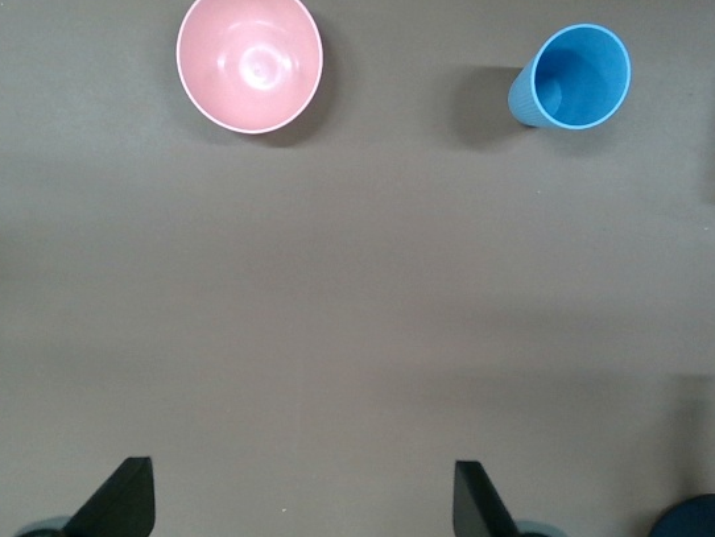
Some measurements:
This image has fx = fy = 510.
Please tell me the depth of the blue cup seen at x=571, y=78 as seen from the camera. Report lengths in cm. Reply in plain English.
From where the picture was taken, the blue cup seen at x=571, y=78 is about 50.8cm away.
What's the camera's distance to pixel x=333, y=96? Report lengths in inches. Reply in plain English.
Seen from the camera, pixel x=333, y=96 lies at a depth of 20.9in.
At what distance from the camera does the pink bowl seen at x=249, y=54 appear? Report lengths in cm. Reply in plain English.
Seen from the camera, the pink bowl seen at x=249, y=54 lies at a depth of 51.1cm.
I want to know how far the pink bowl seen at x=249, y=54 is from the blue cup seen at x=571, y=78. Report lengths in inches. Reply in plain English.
The direct distance between the pink bowl seen at x=249, y=54 and the blue cup seen at x=571, y=78 works out to 12.5in.
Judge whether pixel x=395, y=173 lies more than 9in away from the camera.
yes
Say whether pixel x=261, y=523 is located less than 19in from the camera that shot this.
no
